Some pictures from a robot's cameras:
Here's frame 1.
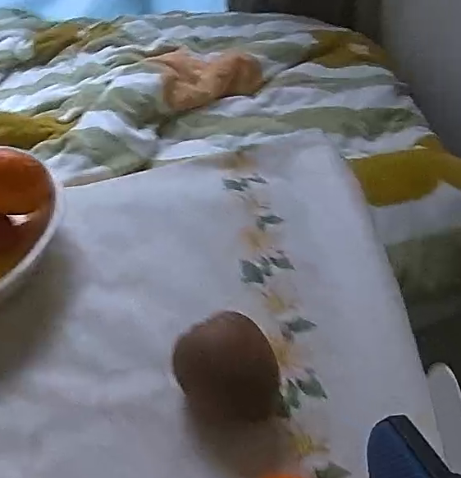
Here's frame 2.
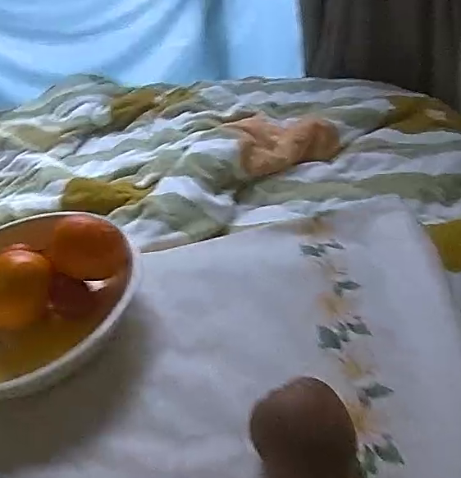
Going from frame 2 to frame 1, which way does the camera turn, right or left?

Right.

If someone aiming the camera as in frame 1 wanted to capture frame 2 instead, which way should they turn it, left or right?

Left.

